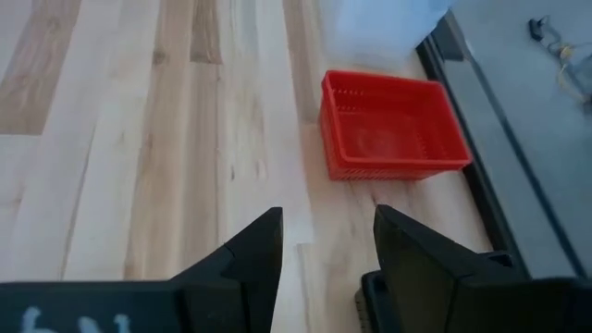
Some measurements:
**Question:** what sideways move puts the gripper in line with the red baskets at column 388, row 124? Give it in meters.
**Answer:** right: 0.105

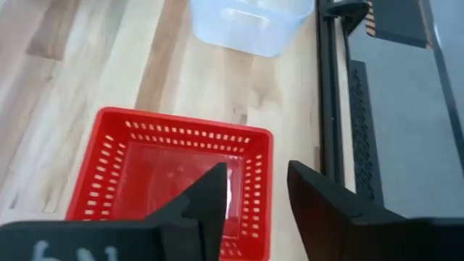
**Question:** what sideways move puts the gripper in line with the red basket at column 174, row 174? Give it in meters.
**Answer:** left: 0.075

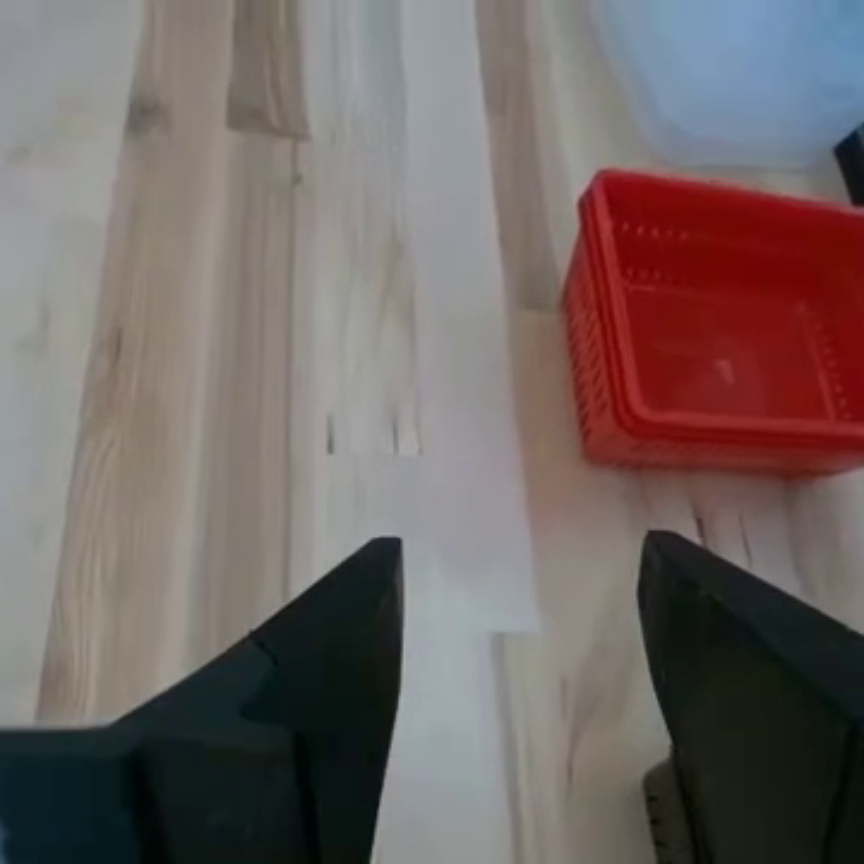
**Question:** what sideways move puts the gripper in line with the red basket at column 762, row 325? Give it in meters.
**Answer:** right: 0.142

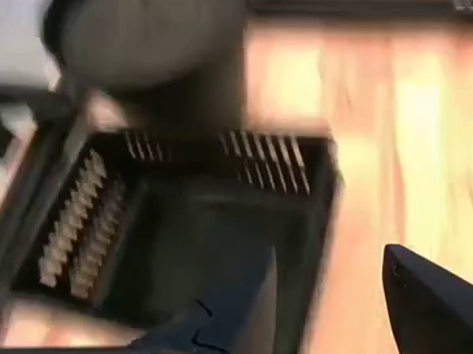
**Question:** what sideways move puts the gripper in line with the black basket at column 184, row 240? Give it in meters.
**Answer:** left: 0.077

